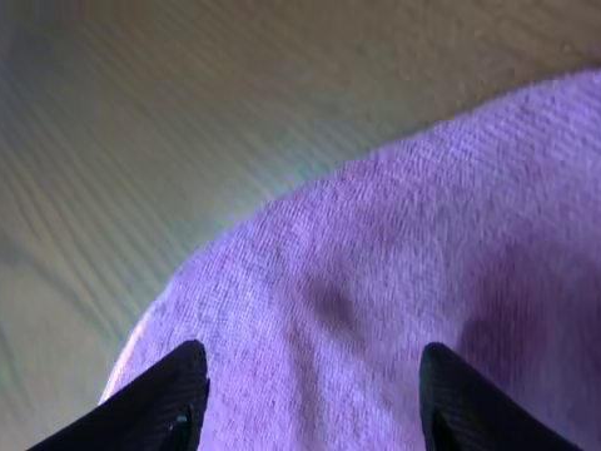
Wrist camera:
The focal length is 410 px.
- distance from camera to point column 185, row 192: 15 centimeters.
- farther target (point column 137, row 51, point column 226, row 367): Point column 137, row 51.
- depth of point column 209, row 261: 13 centimeters.
